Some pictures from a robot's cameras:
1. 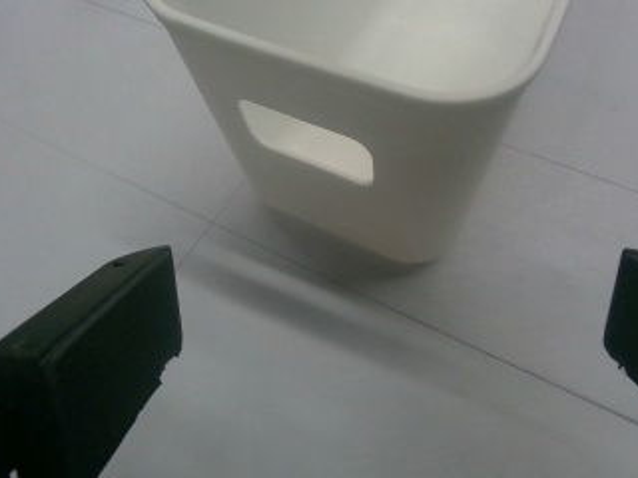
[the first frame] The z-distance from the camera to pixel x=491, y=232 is 6.8 in.
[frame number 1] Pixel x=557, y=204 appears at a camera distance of 6.9 in.
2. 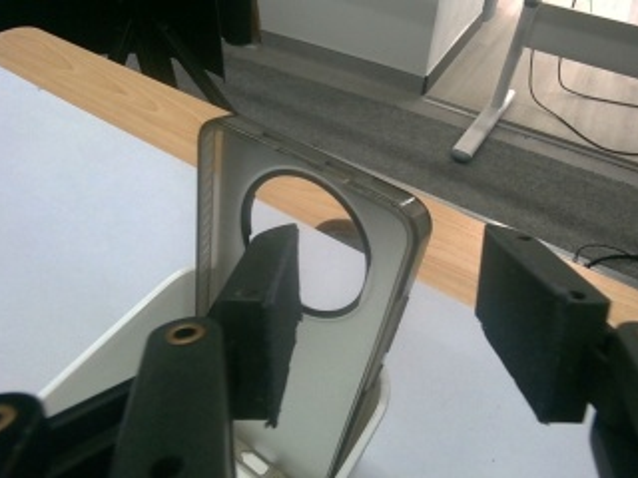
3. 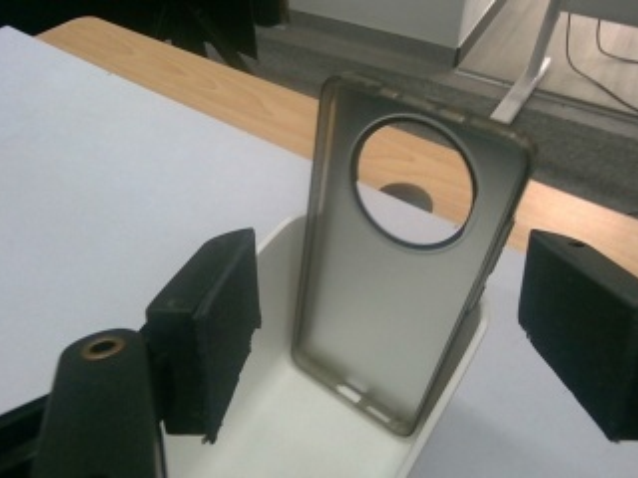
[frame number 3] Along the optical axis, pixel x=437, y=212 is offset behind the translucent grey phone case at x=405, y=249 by 6.9 in.
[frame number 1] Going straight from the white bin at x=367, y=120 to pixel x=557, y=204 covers 4.8 in.
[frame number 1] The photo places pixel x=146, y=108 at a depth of 8.8 in.
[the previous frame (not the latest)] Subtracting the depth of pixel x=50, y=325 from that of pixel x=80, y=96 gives 8.2 in.
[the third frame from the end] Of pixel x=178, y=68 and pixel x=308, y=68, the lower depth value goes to pixel x=308, y=68.
